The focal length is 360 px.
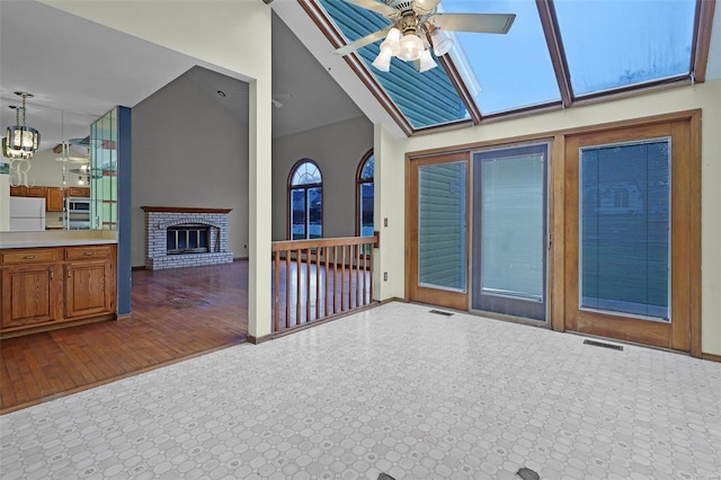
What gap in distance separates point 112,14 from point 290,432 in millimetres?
2879

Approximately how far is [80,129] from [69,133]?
0.16 meters

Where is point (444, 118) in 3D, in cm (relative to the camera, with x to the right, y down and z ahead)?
(104, -150, 445)

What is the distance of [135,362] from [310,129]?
7.68 metres

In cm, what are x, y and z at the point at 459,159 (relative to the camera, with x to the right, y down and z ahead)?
(121, -99, 443)

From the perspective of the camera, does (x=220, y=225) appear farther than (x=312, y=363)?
Yes

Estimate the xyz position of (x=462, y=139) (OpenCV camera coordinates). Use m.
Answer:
(1.23, -1.21, 4.33)

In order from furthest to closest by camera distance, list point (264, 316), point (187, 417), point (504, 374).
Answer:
point (264, 316), point (504, 374), point (187, 417)

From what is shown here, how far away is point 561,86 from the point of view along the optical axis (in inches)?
133

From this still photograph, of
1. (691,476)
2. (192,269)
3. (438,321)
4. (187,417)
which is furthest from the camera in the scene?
(192,269)

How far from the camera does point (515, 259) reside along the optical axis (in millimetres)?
4043

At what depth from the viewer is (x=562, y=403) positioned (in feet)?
7.32

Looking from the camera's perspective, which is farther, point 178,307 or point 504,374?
point 178,307

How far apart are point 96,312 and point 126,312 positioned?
0.95 feet

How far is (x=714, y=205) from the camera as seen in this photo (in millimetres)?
2896

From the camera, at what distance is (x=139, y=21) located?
253 centimetres

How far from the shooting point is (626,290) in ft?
11.0

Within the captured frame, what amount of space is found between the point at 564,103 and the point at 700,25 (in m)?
1.05

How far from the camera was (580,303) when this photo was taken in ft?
11.8

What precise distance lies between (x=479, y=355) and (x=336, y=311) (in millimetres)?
1849

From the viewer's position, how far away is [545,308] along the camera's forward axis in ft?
12.5

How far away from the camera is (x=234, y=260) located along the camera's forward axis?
32.3ft

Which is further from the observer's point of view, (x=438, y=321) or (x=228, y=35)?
(x=438, y=321)
